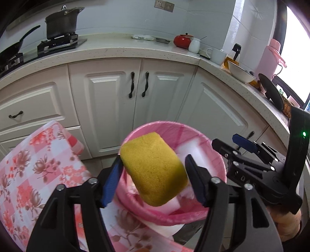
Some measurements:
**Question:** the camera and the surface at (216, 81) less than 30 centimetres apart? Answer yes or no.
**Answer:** no

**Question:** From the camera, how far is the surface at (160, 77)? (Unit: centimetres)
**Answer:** Roughly 52.3 centimetres.

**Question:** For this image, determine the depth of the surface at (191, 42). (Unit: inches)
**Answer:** Somewhere near 24.5 inches.

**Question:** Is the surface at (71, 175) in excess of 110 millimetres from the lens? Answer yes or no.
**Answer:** yes

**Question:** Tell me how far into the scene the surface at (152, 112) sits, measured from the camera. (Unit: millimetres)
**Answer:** The camera is 674 millimetres from the surface at (152, 112).

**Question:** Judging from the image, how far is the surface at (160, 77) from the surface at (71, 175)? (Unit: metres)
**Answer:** About 0.516 metres.

